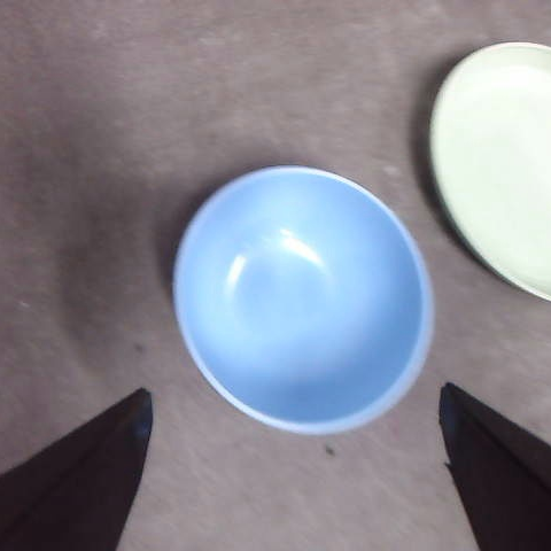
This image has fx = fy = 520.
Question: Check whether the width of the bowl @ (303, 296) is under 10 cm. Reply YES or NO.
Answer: NO

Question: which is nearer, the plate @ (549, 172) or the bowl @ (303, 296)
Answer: the bowl

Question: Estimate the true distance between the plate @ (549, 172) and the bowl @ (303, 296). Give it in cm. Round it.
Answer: about 23 cm

